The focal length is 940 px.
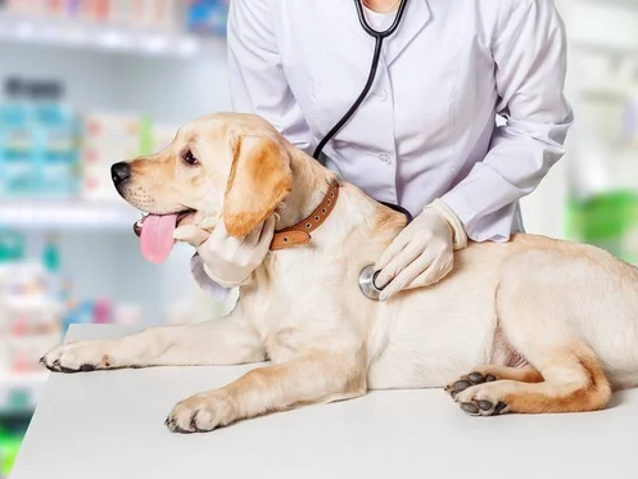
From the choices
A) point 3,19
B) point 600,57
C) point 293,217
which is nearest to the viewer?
point 293,217

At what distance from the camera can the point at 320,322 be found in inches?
48.1

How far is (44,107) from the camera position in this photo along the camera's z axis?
2.71 meters

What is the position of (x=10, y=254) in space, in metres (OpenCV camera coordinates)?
(-0.94, 0.05, 2.85)

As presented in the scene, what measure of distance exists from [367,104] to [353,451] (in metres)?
0.63

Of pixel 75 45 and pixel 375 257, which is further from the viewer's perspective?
pixel 75 45

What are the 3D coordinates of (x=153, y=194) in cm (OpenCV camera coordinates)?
(-22, -6, 122)

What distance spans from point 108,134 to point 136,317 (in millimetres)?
577

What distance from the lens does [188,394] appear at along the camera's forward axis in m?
1.18

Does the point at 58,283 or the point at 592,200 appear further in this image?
the point at 592,200

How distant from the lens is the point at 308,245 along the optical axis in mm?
1261

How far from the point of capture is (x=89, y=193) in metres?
2.76

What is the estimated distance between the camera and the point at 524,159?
1414 millimetres

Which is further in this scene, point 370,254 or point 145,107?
point 145,107

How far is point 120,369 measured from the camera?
132 centimetres

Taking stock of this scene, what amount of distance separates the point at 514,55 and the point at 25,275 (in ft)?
6.03

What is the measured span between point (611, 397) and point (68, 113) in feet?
6.43

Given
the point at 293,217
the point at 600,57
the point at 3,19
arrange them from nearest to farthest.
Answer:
the point at 293,217 < the point at 3,19 < the point at 600,57

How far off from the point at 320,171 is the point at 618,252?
2360 millimetres

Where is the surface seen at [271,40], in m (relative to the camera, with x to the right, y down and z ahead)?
(-0.08, -0.32, 1.50)

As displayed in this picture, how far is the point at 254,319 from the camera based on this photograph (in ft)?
4.39

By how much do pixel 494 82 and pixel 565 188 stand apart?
1727 mm

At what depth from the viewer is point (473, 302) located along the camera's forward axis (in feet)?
4.18
